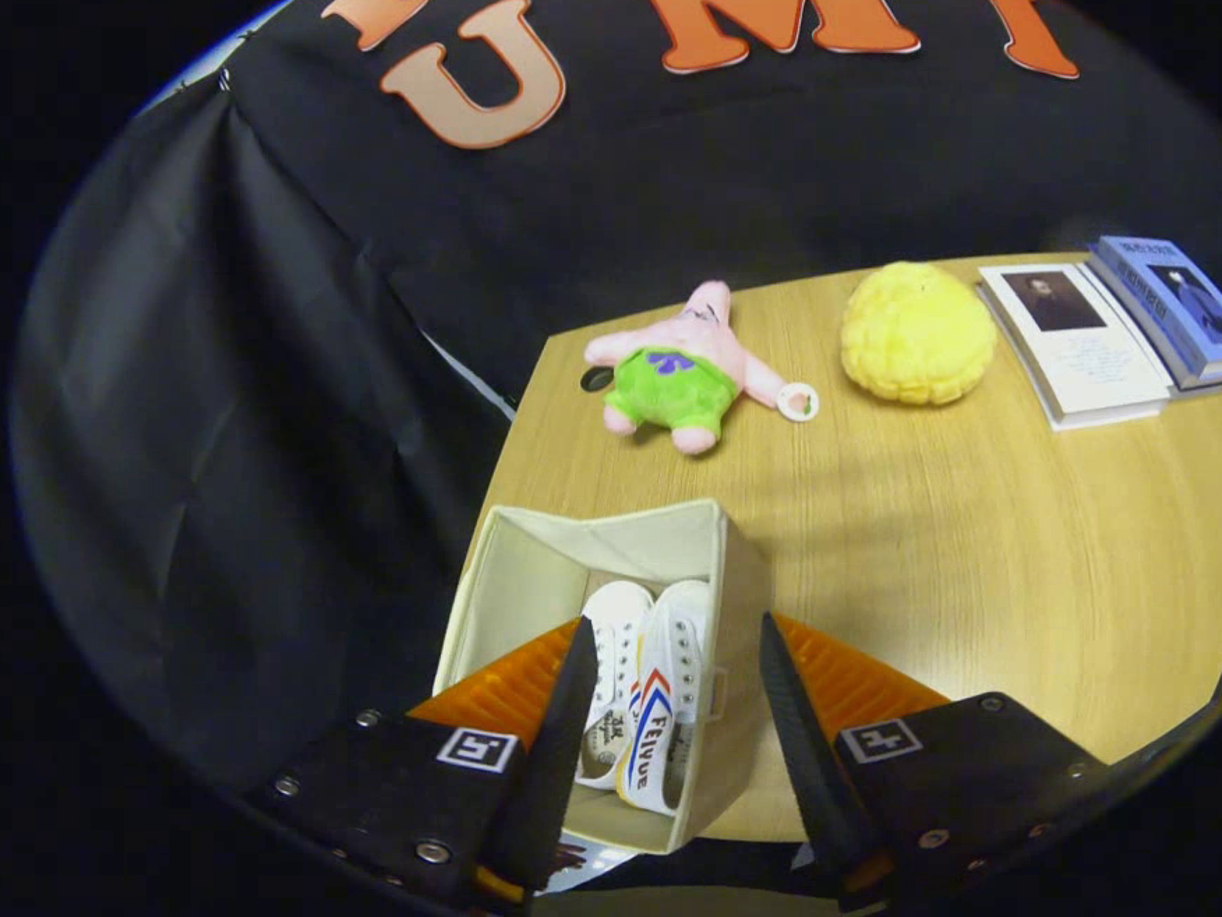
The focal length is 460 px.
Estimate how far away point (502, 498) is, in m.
0.717
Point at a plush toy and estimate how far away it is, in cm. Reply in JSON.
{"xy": [681, 363], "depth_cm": 50.2}
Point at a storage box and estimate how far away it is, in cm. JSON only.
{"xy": [544, 561], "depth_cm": 43.7}
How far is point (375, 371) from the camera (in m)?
0.826
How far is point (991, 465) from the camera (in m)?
0.393
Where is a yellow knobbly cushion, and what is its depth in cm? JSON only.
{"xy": [917, 328], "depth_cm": 41.3}
